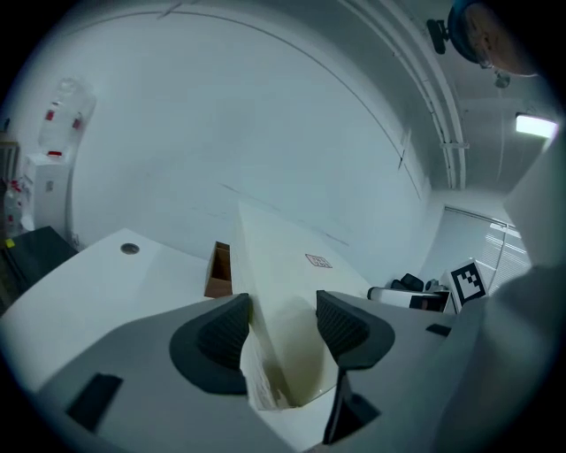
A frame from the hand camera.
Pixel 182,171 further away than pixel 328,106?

Nope.

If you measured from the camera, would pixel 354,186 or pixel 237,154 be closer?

Pixel 237,154.

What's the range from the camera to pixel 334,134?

Approx. 73.5 cm.

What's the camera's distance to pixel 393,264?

Approx. 143.9 cm.

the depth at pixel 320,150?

Approx. 73.7 cm.

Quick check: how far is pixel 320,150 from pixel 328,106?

Approx. 33.0 cm.

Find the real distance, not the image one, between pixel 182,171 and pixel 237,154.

Approx. 28.5 cm.

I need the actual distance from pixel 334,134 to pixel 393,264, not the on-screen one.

Approx. 170.9 cm.

